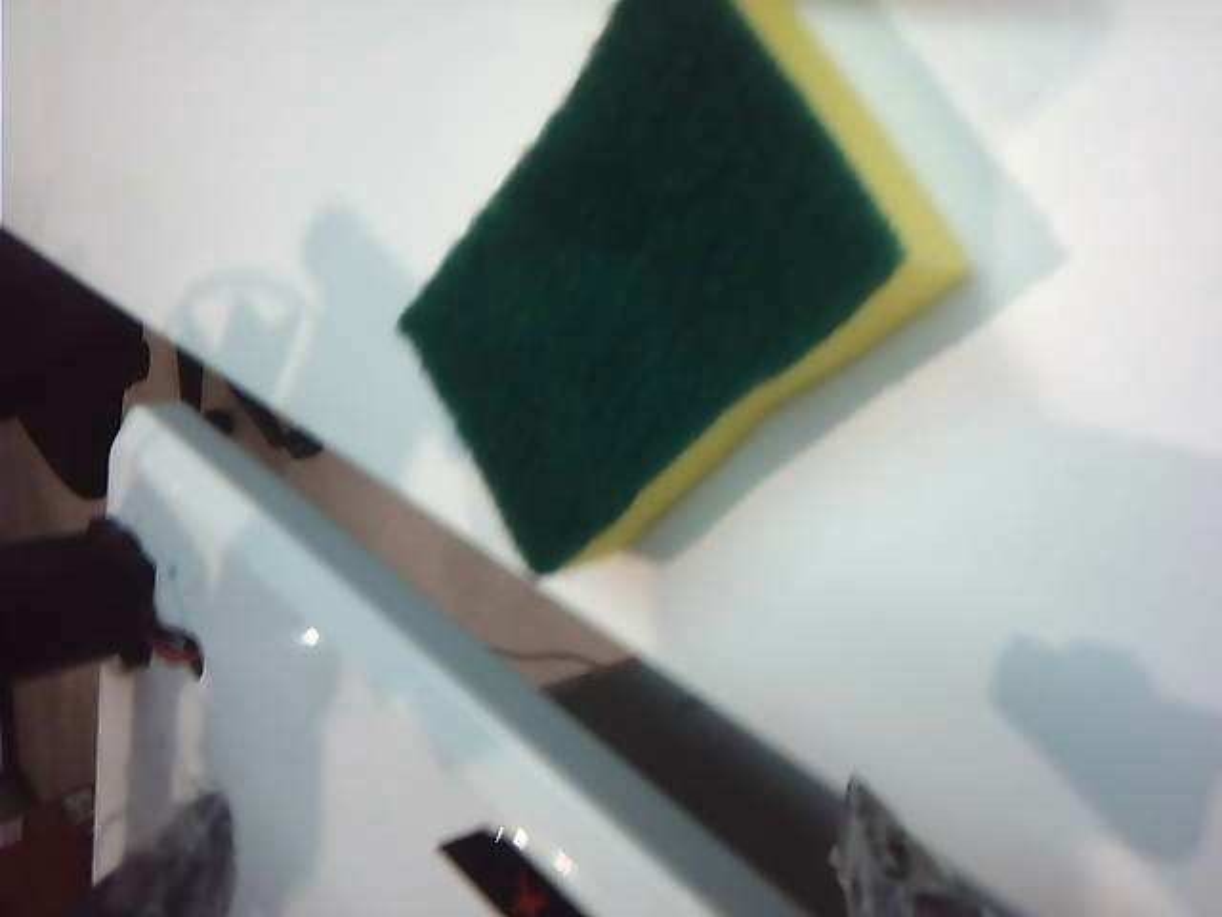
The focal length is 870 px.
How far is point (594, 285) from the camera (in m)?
0.165
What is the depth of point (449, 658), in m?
0.283
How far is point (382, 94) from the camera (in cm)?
24.1
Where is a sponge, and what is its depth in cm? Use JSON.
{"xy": [711, 230], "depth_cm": 14.5}
